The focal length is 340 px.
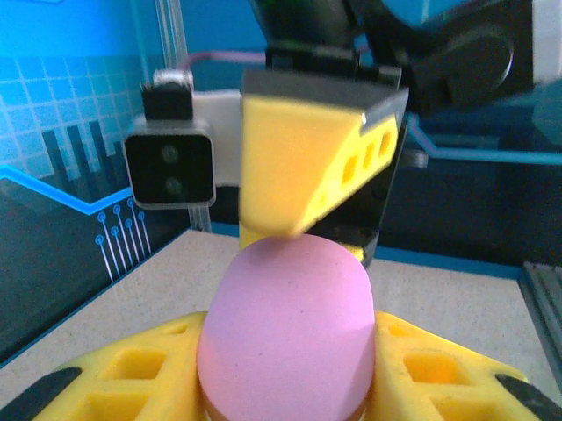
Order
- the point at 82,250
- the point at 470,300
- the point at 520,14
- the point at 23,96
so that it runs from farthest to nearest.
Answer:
the point at 82,250, the point at 470,300, the point at 23,96, the point at 520,14

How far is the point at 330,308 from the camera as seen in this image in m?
0.08

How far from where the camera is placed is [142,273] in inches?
26.99

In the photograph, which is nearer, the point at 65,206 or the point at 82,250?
the point at 65,206

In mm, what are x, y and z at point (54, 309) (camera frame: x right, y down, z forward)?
(-383, 168, 573)

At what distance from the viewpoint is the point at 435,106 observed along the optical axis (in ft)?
0.65

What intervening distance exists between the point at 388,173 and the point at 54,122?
22.74 inches

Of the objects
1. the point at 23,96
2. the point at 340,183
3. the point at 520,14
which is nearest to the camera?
the point at 340,183

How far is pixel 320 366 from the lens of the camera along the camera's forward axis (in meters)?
0.07

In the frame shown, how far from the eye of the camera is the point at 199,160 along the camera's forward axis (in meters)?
0.17

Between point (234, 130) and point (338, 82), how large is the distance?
0.262 feet

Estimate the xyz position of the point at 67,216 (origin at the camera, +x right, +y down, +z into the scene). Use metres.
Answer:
(-0.364, 0.011, 0.577)

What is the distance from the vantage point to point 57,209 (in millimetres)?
560

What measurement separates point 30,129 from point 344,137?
584mm

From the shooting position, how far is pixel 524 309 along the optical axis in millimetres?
534

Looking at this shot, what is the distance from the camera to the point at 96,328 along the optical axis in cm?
54.2

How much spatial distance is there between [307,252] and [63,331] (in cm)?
59.9

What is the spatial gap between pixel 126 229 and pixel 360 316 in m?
0.71

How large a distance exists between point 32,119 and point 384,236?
0.67m

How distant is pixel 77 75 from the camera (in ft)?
1.86

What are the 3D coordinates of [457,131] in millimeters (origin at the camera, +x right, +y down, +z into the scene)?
(315, -141, 608)

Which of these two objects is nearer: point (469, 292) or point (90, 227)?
point (469, 292)

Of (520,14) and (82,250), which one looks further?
(82,250)
